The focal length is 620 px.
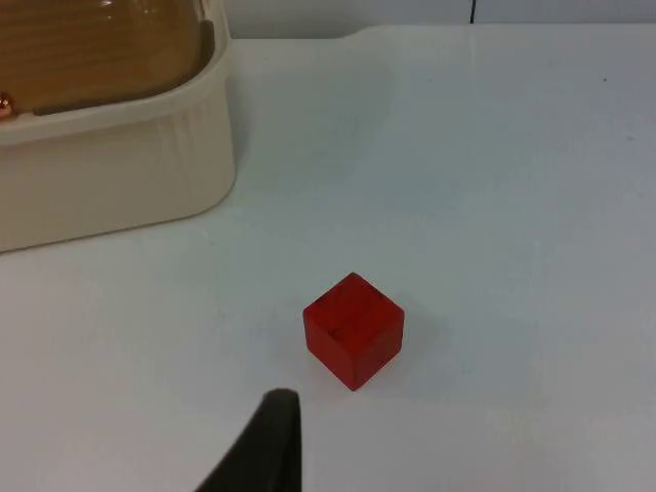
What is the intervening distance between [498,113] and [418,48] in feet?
0.460

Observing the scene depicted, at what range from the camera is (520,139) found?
0.585m

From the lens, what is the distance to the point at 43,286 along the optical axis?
0.504 m

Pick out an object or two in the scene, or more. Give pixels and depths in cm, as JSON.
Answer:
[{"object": "red block", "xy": [354, 330], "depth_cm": 39.9}]

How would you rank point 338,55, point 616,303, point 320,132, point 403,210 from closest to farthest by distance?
point 616,303, point 403,210, point 320,132, point 338,55

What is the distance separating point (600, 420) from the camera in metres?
0.401

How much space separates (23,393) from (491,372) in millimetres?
325

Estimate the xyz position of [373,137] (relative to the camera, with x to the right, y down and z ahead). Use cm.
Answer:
(4.5, -12.1, 60.0)

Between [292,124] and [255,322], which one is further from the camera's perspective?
[292,124]

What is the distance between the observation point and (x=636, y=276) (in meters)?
0.474

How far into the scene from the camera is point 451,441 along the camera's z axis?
39.8 centimetres

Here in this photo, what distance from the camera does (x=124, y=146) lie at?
458mm

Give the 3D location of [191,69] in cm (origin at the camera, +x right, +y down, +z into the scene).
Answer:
(-9.7, -13.9, 45.0)

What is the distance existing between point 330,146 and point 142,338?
256 millimetres

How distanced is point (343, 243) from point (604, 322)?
0.666 ft

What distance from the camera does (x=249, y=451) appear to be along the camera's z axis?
3.46 inches

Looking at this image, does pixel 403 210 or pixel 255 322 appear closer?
pixel 255 322

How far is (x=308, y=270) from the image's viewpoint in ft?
1.630
